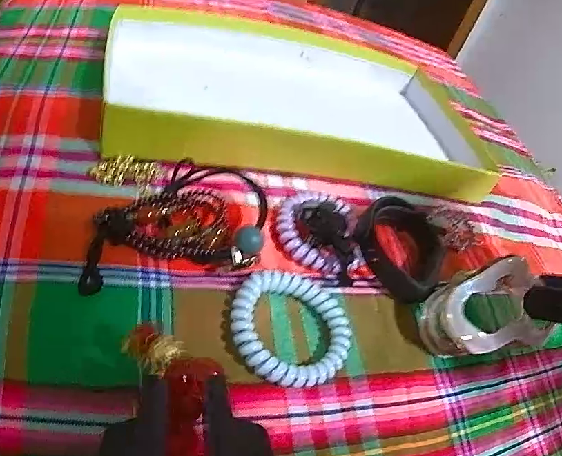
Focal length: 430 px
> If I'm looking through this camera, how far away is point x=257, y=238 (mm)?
Approx. 184 millimetres.
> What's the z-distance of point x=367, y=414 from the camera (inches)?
Approx. 6.6 inches.
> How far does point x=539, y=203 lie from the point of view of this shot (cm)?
Approx. 37.5 centimetres.
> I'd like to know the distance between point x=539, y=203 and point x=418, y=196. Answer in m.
Approx. 0.192 metres.
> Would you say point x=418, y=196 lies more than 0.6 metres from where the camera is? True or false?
False.
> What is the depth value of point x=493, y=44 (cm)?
Approx. 177.6 centimetres.
